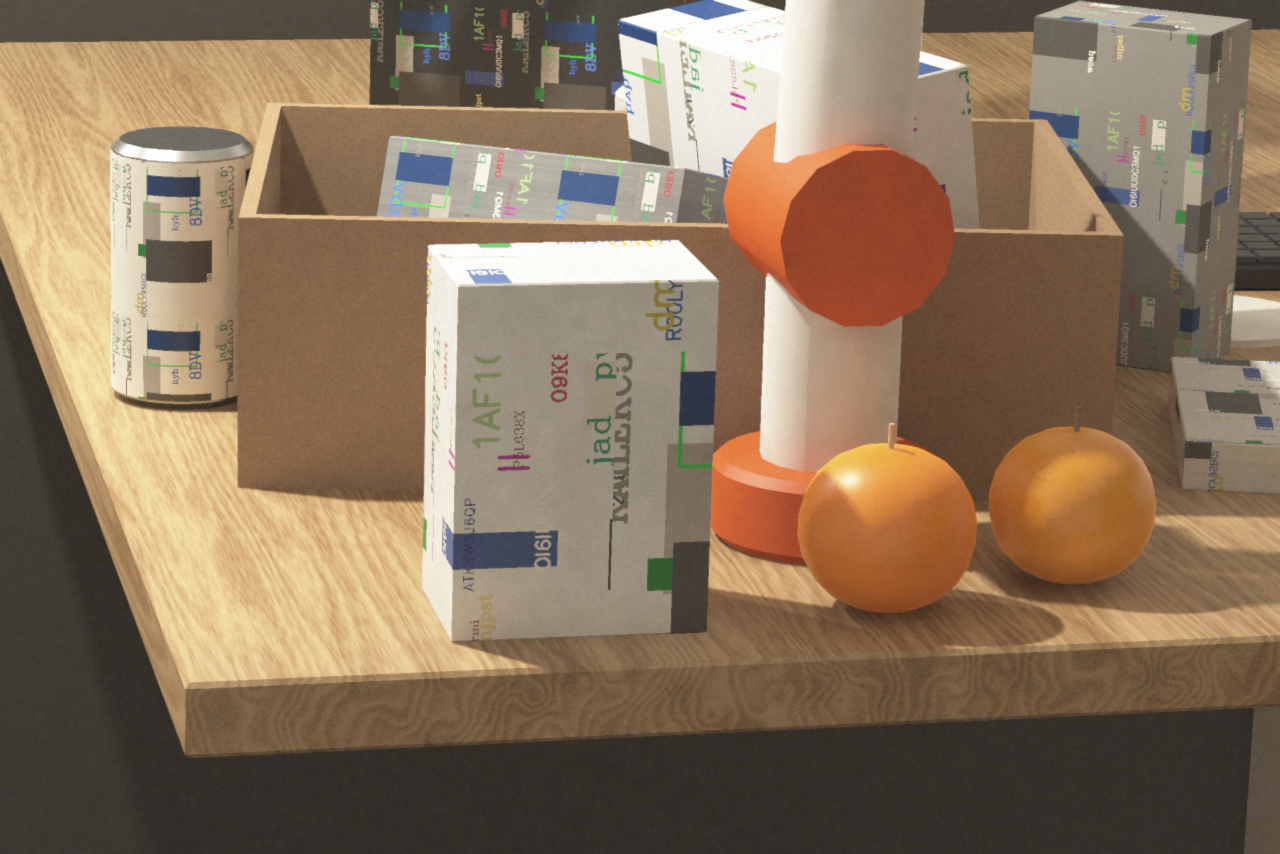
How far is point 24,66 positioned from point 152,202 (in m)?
0.884

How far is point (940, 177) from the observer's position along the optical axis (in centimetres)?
188.6

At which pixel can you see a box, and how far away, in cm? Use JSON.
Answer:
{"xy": [568, 439], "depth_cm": 165.8}

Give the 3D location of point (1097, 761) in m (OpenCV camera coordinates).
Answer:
(0.342, 0.250, 3.226)

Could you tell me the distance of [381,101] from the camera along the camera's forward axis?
243.5 centimetres

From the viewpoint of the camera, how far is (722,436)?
187.3cm

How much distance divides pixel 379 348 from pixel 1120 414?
384 mm

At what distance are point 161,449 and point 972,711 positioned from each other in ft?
1.417

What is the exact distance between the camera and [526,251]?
1690 millimetres

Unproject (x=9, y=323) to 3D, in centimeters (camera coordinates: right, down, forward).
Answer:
(-43.2, -7.1, 295.4)

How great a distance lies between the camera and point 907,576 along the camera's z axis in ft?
5.553

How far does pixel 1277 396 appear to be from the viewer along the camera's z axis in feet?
6.518

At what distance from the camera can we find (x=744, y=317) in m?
1.859

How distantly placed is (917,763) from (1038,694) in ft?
4.954

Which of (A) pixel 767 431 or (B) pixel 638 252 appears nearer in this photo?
(B) pixel 638 252

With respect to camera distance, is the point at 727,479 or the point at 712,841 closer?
the point at 727,479

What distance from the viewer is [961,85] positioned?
1880 mm

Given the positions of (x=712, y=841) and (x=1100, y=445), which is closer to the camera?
(x=1100, y=445)
